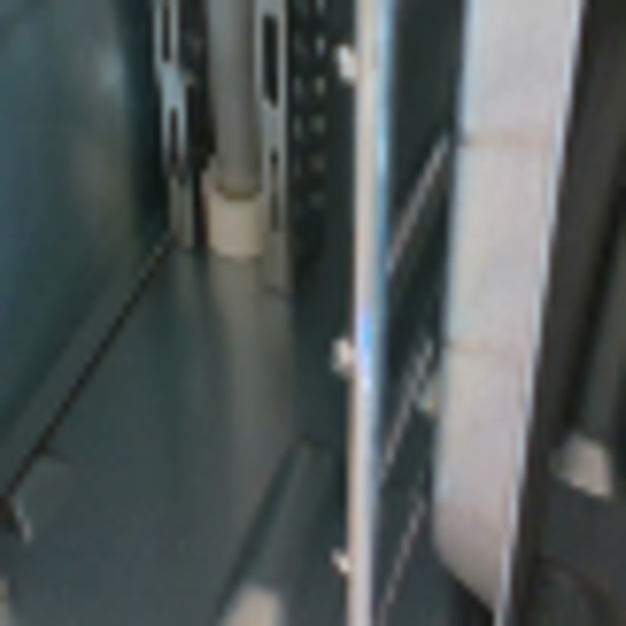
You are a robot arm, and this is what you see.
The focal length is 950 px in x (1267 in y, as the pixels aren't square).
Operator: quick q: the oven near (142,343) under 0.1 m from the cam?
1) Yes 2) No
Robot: 2)
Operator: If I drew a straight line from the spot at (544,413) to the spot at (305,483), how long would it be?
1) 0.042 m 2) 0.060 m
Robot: 2)
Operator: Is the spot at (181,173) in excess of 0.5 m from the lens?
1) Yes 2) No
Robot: 2)
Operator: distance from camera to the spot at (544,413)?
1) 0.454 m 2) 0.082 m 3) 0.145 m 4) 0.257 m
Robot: 3)
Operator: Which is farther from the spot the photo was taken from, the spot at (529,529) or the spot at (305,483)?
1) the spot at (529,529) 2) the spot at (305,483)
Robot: 2)
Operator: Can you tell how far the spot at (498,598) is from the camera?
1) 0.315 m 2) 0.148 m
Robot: 2)
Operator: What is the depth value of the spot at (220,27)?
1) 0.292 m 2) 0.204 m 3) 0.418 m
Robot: 2)
